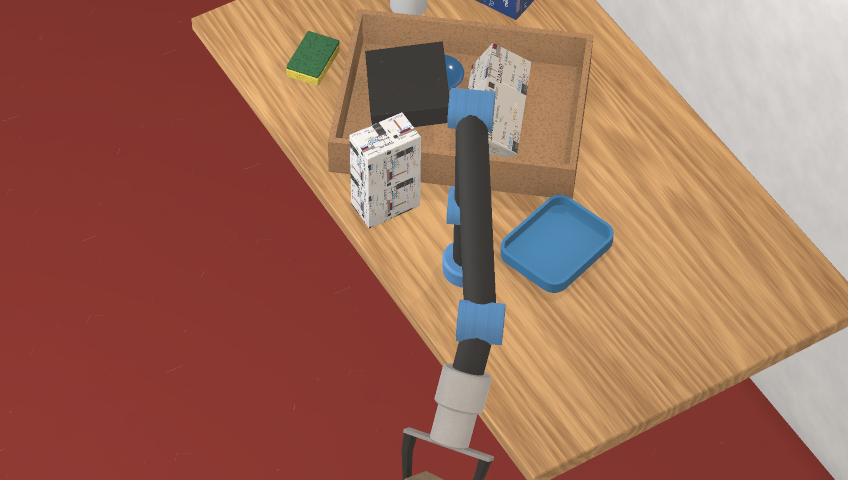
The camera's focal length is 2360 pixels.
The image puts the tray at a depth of 3.76 metres.
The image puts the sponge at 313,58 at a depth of 3.97 metres.
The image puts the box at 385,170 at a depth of 3.69 metres.
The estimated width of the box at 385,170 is 0.11 metres.
